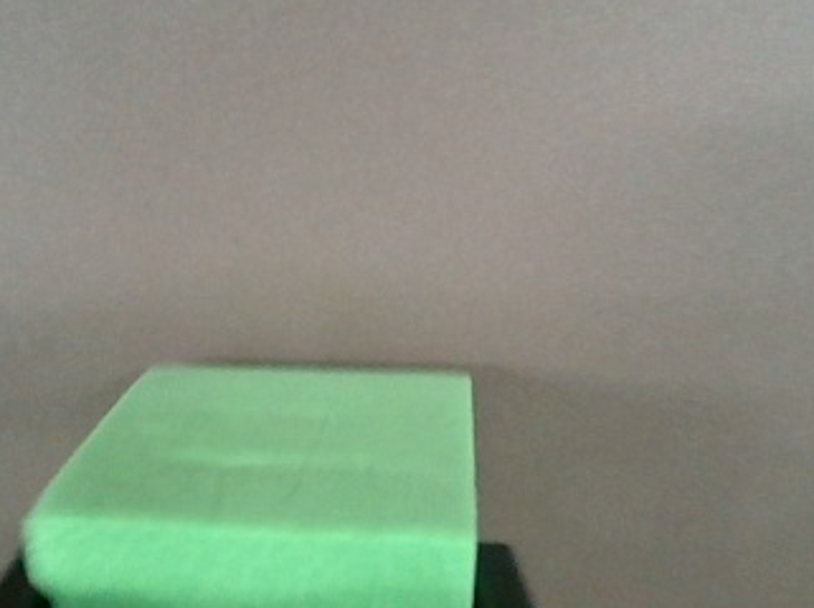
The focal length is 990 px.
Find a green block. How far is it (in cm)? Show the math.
Location: (252, 548)
Edge pixels: (54, 602), (470, 602)
Apparent size = 470 - 54 = 416 px
Real size: about 5.4 cm
Depth = focal length * real size / apparent size = 990 * 5.4 / 416 = 12.9 cm
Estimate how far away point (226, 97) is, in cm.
17.5
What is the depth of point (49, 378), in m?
0.188
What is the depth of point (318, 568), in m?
0.124
